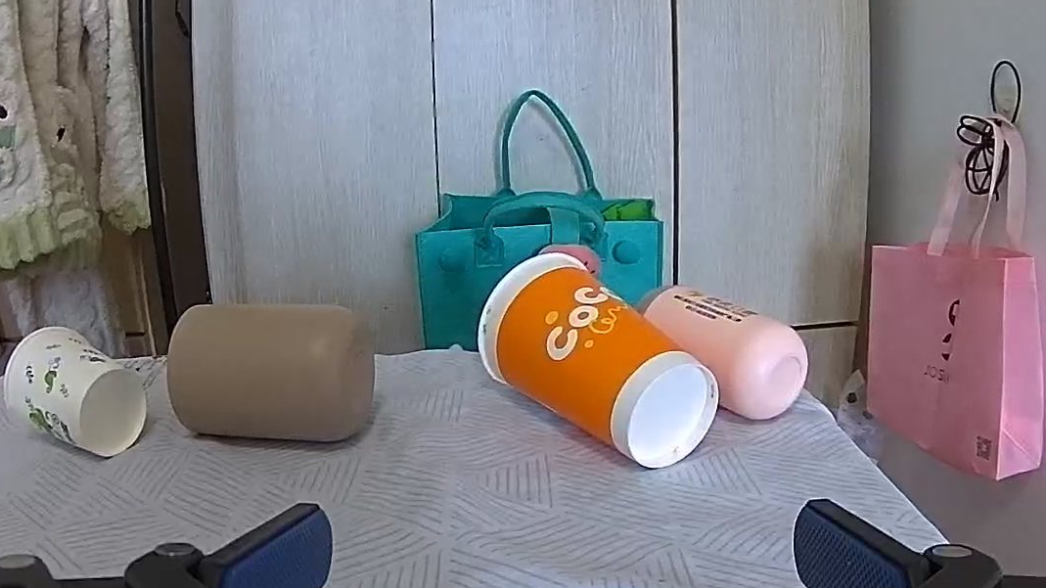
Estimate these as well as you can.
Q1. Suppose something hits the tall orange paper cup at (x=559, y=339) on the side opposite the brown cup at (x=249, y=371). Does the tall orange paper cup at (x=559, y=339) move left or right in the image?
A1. Left.

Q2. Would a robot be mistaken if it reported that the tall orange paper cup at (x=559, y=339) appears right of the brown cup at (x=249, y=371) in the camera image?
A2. No.

